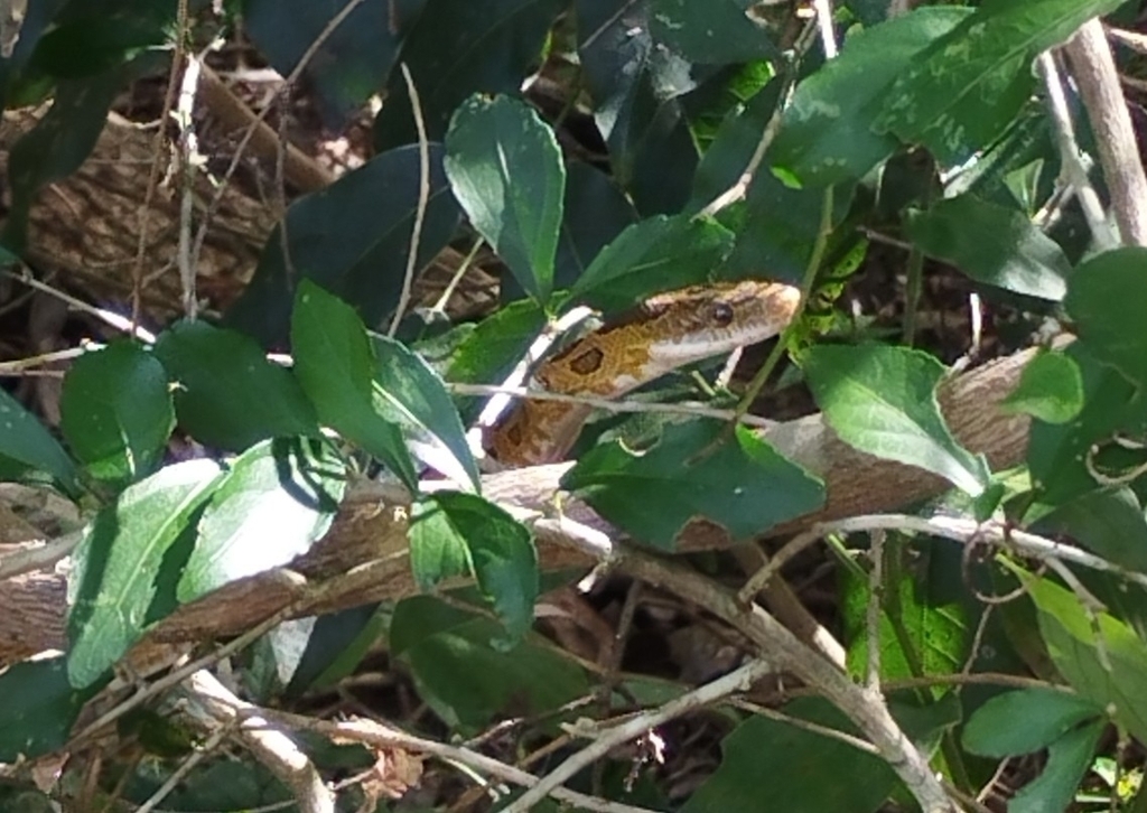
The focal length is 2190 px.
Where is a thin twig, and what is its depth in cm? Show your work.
Pixel: (609, 403)
Endpoints: (446, 385), (774, 422)
Size in pixels = √((774 - 446)² + (422 - 385)²) = 330 px
Real size ≈ 6.7 cm
Distance = focal length × real size / size in pixels = 2190 × 6.7 / 330 = 44.5 cm
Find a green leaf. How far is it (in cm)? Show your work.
Pixel: (696, 484)
Endpoints: (562, 482), (821, 484)
Size in pixels = √((821 - 562)² + (484 - 482)²) = 259 px
Real size ≈ 5.1 cm
Distance = focal length × real size / size in pixels = 2190 × 5.1 / 259 = 43.1 cm
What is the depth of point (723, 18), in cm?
50.0
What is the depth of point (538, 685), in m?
0.66
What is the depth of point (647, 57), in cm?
55.6
